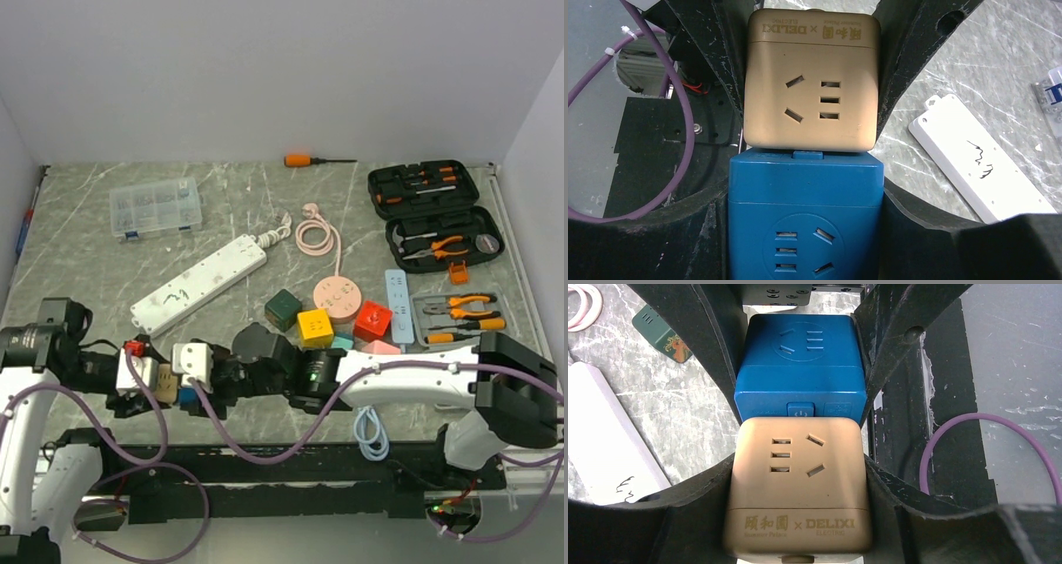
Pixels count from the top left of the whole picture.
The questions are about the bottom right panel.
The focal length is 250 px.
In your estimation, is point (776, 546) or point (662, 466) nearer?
point (776, 546)

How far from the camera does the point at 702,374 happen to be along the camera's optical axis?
1.164ft

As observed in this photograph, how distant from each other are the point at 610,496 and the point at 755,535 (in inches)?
12.55

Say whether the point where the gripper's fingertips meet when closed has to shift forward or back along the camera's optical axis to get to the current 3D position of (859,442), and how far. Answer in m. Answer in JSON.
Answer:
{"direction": "back", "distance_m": 0.039}

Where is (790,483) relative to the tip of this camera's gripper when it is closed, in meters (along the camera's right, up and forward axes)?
(-0.003, -0.005, -0.051)

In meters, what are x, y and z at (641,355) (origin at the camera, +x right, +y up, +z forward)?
(-0.261, 0.106, 0.376)

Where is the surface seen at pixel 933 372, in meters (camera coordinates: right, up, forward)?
(0.146, 0.064, 0.304)

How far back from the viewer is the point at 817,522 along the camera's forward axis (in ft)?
0.301

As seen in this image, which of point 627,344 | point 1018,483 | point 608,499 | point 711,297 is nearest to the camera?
point 711,297

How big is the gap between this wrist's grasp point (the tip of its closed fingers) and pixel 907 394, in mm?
205

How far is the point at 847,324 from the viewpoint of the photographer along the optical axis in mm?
129

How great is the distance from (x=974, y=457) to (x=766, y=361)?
268mm

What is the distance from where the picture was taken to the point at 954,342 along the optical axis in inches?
12.09

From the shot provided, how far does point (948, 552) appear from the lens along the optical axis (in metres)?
0.050

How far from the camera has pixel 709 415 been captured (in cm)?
34.1

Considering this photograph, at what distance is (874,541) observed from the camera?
0.312 ft

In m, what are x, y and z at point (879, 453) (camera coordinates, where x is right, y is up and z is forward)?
(0.077, -0.034, 0.299)

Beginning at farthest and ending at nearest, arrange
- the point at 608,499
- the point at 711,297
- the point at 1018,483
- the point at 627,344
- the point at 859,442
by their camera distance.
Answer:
the point at 627,344, the point at 608,499, the point at 1018,483, the point at 859,442, the point at 711,297

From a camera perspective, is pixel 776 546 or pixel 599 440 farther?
pixel 599 440

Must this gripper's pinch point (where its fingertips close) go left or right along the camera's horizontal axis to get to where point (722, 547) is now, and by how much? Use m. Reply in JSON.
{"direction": "left", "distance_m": 0.028}

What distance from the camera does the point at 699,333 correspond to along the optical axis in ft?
0.311

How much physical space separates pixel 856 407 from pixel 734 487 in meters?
0.063

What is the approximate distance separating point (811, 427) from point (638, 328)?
1.072 ft

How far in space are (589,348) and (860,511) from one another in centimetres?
50.0

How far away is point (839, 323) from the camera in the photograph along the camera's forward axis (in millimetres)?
129

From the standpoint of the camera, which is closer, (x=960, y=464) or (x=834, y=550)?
(x=834, y=550)

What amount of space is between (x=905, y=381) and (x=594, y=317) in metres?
0.491
